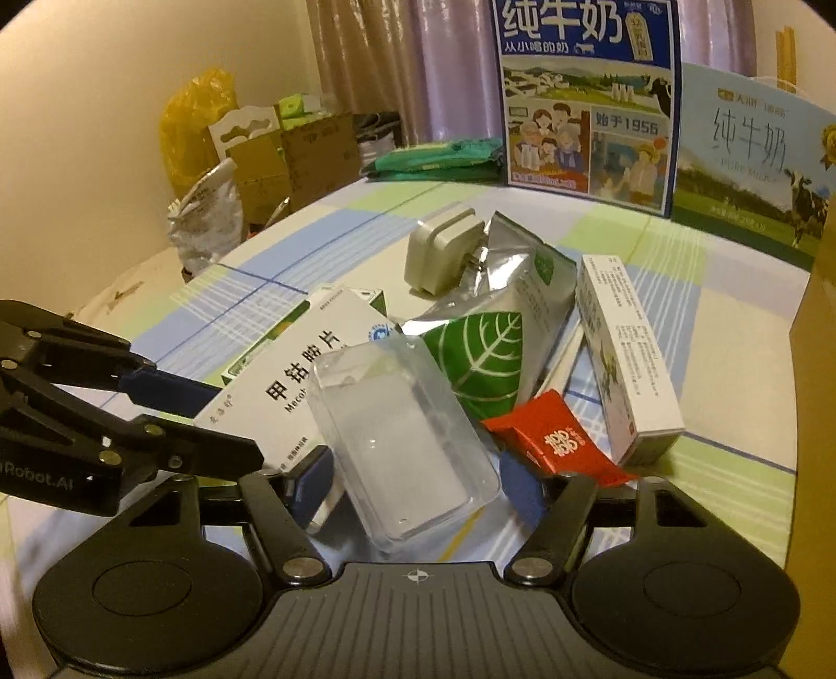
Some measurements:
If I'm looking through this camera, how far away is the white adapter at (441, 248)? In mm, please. 264 mm
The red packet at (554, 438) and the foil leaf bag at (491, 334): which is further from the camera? the foil leaf bag
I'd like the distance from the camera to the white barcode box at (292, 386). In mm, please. 175 mm
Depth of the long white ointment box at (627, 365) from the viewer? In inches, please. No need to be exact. 7 in
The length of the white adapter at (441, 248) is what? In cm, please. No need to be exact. 8 cm
